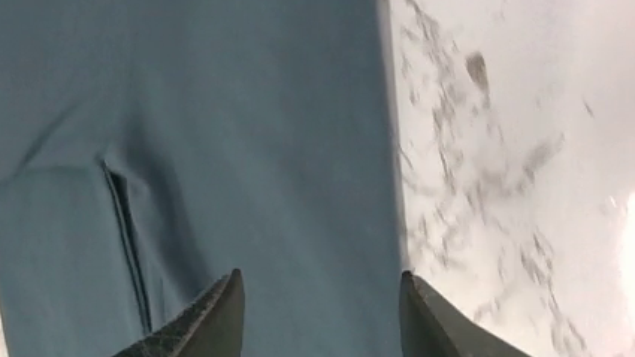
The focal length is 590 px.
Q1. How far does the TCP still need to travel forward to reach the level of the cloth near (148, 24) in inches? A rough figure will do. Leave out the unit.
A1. 6

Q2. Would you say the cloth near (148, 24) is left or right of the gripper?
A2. left

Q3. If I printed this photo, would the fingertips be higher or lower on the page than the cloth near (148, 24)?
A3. lower

